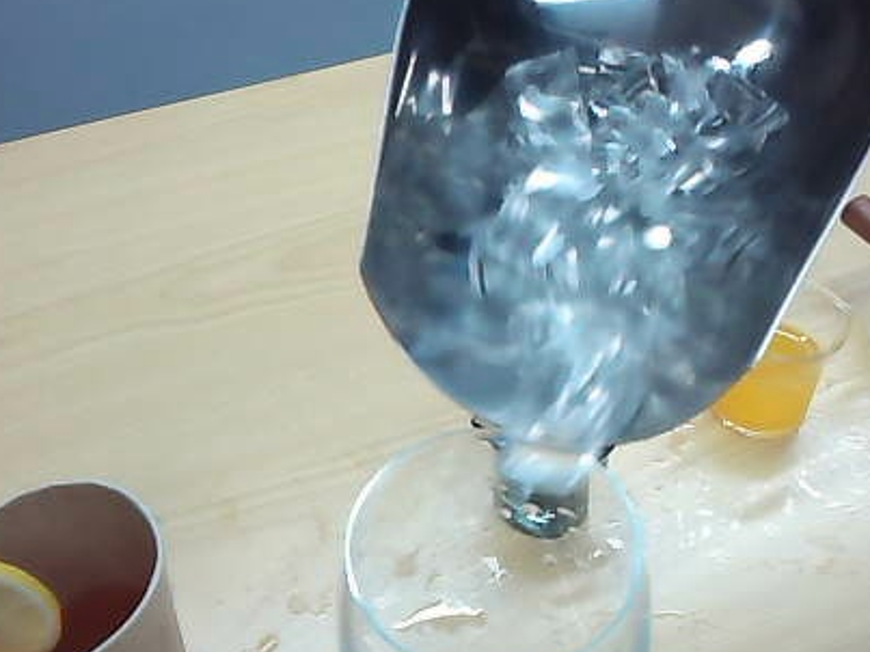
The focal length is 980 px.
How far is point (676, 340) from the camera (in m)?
0.217
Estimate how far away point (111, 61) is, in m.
1.592
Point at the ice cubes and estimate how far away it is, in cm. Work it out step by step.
Pixel: (583, 242)
Edges: (374, 208), (741, 269)
Apparent span = √((741 - 374)² + (269 - 208)²) = 372 px
Physical span ≈ 8.4 cm
Depth = focal length × physical span / apparent span = 980 × 8.4 / 372 = 22.1 cm
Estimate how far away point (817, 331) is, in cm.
47.5
